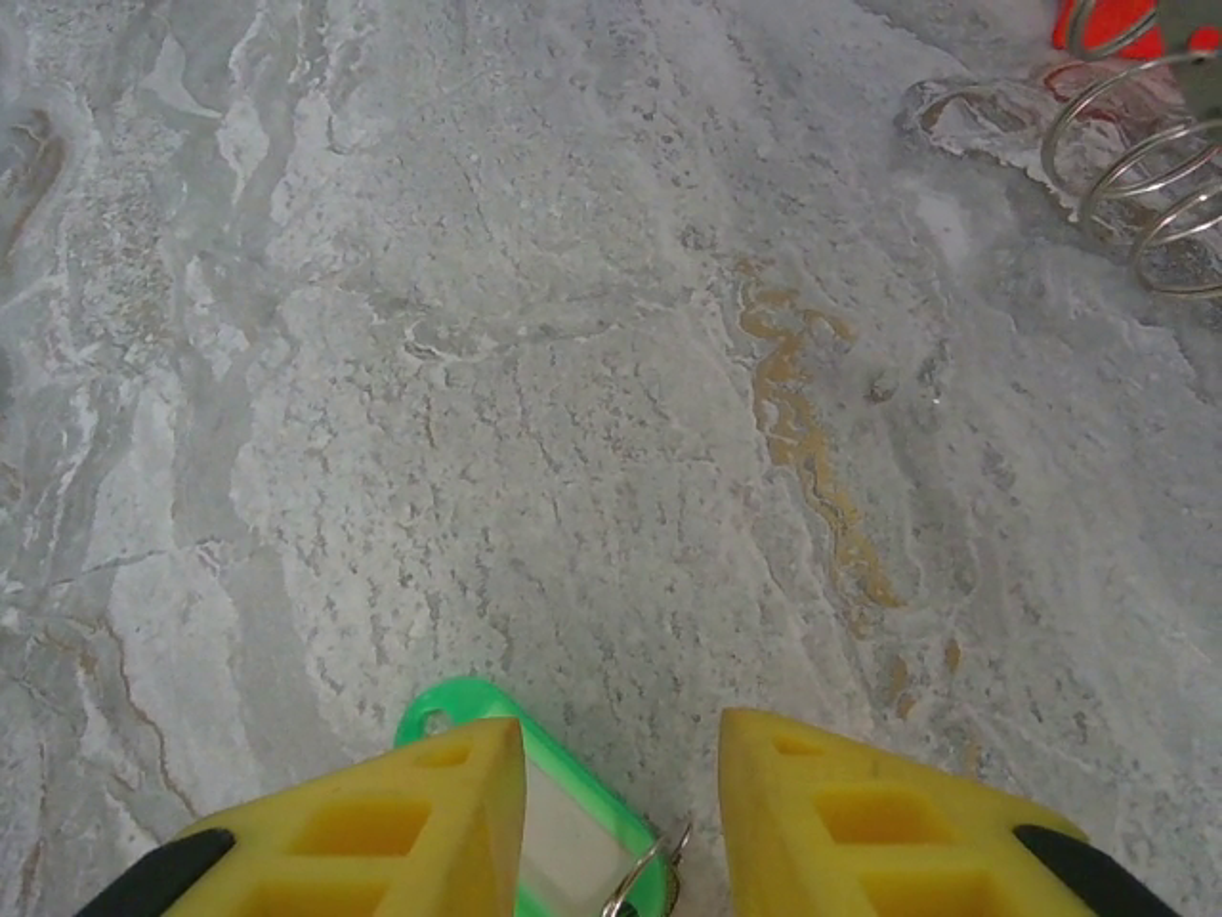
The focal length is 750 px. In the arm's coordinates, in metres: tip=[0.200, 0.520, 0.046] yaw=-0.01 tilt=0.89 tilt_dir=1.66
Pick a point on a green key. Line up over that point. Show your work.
Green key: at (564, 822)
Going straight down, the gripper lands at: (642, 754)
Offset right in the image ~ -0.012 m
Offset up in the image ~ -0.009 m
Image right, in the arm's axes = (cos(yaw), sin(yaw)) = (cos(-0.01), sin(-0.01)) = (1.000, -0.010)
Image up, in the arm's axes = (-sin(yaw), cos(yaw)) = (0.010, 1.000)
Move = offset right * image right + offset up * image up = -0.012 * (1.000, -0.010) + (-0.009) * (0.010, 1.000) = (-0.012, -0.009) m
New position = tip + move = (0.200, 0.520) + (-0.012, -0.009) = (0.188, 0.511) m
Length of the move = sqrt((-0.012)**2 + (-0.009)**2) = 0.015 m
Lined up to begin with (within 0.02 m)? 0.015 < 0.02, so yes
